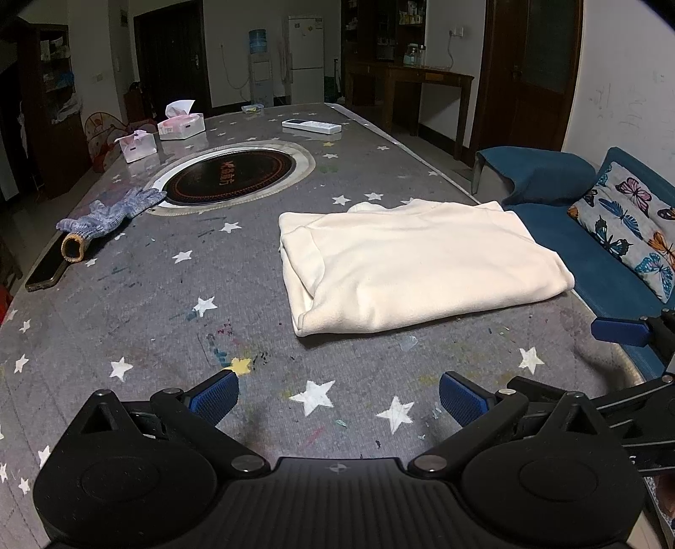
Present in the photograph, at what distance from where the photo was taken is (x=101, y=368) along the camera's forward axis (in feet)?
0.684

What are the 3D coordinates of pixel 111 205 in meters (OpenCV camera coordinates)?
(-0.408, -0.164, 0.435)

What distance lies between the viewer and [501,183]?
3.434 feet

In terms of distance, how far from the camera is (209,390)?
109mm

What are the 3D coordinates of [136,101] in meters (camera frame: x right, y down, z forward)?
(-2.703, -2.602, 2.906)

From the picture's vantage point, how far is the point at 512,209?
3.329ft

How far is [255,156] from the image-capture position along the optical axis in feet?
1.802

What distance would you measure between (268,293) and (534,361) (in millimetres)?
237

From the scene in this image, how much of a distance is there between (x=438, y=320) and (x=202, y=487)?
23.1 centimetres

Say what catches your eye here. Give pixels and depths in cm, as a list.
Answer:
- bench (555, 239): 91.5 cm
- glove (112, 211): 38.5 cm
- garment (418, 264): 27.0 cm

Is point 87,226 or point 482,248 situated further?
point 87,226

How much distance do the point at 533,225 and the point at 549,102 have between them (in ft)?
4.298

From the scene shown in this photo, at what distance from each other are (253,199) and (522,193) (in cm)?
105.1

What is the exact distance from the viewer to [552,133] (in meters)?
1.494

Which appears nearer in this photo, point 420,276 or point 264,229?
point 420,276

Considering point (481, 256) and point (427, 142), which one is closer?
point (481, 256)

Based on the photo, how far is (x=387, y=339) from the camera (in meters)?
0.239

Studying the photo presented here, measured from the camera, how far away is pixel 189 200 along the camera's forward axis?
0.428 m
